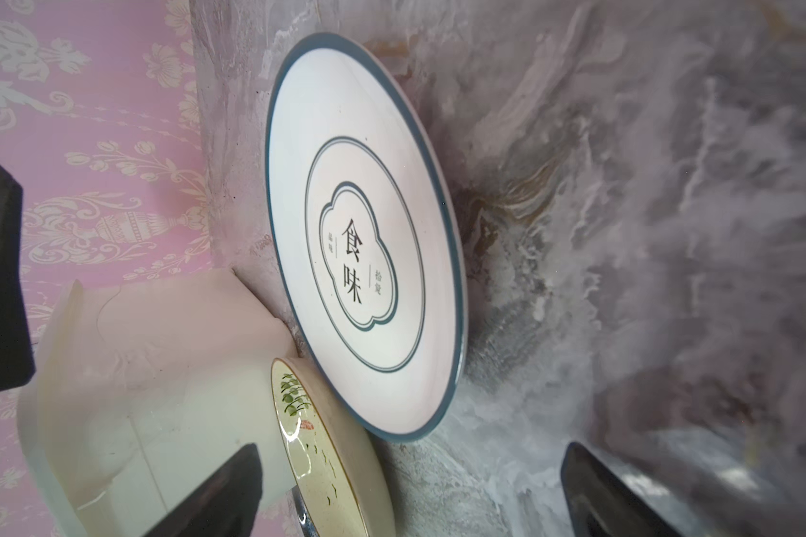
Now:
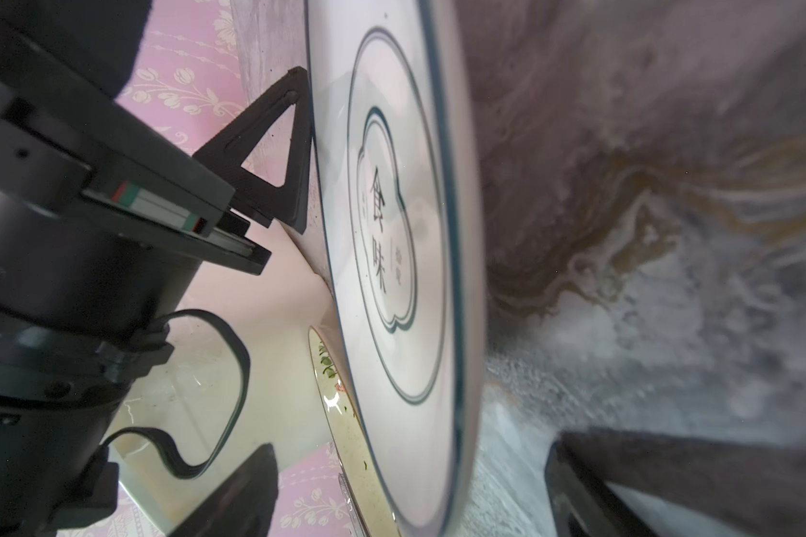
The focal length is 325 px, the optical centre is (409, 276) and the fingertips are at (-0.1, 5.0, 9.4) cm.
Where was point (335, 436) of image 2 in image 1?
[296, 474]
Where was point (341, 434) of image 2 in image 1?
[303, 472]
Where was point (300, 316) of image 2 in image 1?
[262, 356]
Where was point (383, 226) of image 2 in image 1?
[360, 257]
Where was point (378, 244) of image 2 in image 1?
[352, 270]
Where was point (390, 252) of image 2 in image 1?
[368, 274]
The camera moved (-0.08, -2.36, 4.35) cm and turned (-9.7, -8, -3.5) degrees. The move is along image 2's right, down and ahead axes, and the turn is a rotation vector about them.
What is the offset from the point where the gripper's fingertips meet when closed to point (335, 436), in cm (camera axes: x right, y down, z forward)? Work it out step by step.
Same point in image 1: (296, 474)
Lens distortion: small
Without the rotation = (296, 474) rotated by (9.7, 8, 3.5) degrees = (343, 394)
Parallax in y = 394 - 436 = -42 px
Pixels from centre = 394 - 276 = 118 px
Depth = (focal length × move down - pixels from centre × move ahead) / parallax = (325 × (-2.36) - 118 × 4.35) / (-42) = (-767 - 513.3) / (-42) = -1280.3 / (-42) = 30.5 cm
Right of the camera ≈ -7.0 cm
Down from the camera ≈ 14.0 cm
From the fingertips = (right, down, depth) - fingertips = (-7.0, 14.0, 30.5) - (-0.1, 5.0, 9.4) = (-6.9, 9.0, 21.1) cm
If I closed now, would that point be between the fingertips? no
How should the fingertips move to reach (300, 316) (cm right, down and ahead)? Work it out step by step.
Same point in image 1: (262, 356)
Lens distortion: small, but non-square pixels can throw off triangulation
Depth by eye ≈ 28.9 cm
Right of the camera ≈ -9.8 cm
Down from the camera ≈ 3.3 cm
From the fingertips = (right, down, depth) - fingertips = (-9.8, 3.3, 28.9) - (-0.1, 5.0, 9.4) = (-9.7, -1.7, 19.5) cm
If I closed now, would that point be between the fingertips? no
